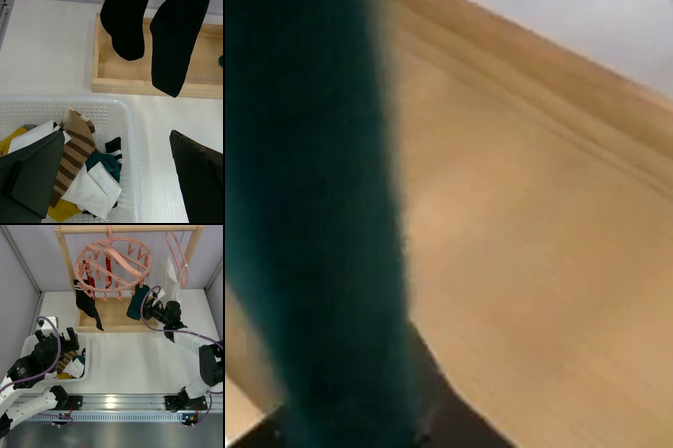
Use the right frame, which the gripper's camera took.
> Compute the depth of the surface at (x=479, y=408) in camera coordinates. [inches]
14.2
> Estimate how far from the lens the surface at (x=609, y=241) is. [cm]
39.9
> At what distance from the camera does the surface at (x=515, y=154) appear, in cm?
44.0
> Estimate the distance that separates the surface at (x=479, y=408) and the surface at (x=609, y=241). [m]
0.101
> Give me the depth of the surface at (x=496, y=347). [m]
0.377
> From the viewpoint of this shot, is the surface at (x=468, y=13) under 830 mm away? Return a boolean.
True
